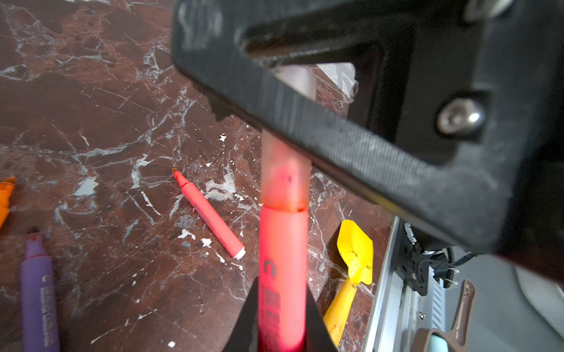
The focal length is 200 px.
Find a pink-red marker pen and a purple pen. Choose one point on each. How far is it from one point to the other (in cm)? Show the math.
Pink-red marker pen: pixel (216, 224), depth ≈ 22.0 cm
Purple pen: pixel (45, 338), depth ≈ 13.4 cm
Offset in the image plane ≈ 10.2 cm
Depth offset = 22.0 - 13.4 = 8.6 cm
Total distance = √(offset in the image plane² + depth offset²) = √(10.2² + 8.6²) = 13.3 cm
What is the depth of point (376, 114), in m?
0.07
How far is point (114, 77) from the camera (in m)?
0.26
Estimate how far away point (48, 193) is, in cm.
17.8
